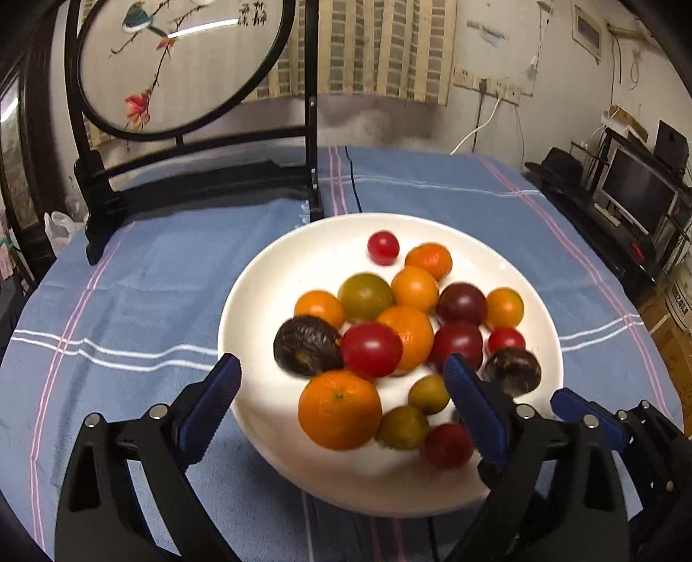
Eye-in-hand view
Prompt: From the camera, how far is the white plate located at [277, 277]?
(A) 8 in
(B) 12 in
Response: (A)

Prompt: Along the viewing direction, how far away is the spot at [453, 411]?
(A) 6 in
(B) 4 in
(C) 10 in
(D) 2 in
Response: (A)

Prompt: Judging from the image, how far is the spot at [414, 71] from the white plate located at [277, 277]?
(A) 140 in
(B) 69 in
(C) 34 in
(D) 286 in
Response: (C)

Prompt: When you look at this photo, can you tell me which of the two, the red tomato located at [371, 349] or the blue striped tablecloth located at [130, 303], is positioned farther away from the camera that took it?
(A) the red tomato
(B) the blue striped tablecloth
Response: (B)

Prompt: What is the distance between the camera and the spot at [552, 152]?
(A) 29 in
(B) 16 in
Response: (A)

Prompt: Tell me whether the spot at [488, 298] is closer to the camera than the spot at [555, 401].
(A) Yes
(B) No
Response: (B)

